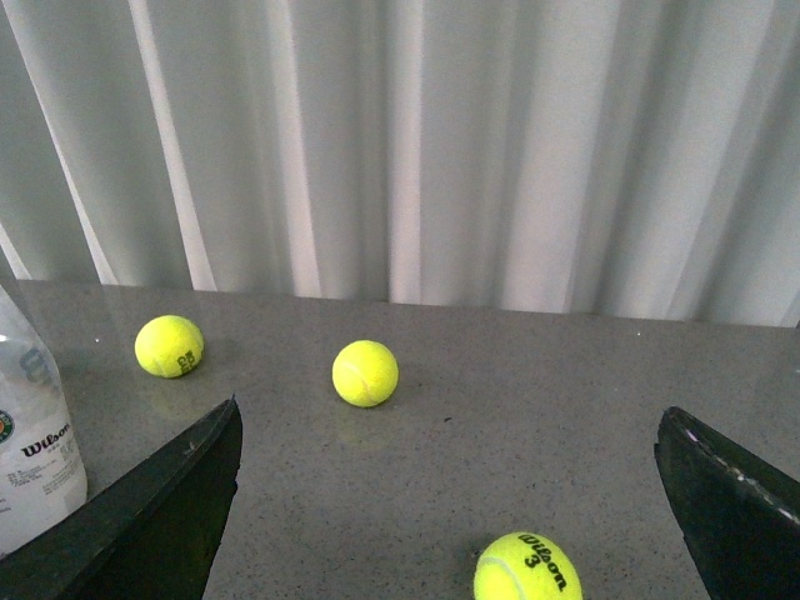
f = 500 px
Question: Tool frame: the tennis ball at (520,568)'s up/down offset from the tool axis? [centimeters] No need to be exact.
Answer: 22 down

Question: How far should you strafe to line up with the tennis ball at (520,568)? [centimeters] No need to be exact.
Answer: 6 right

Question: Tool tip moves 7 centimetres along its heading. Still short of the tennis ball at (520,568) afterwards? Write 1 for yes and 0 for no.
Answer: 1

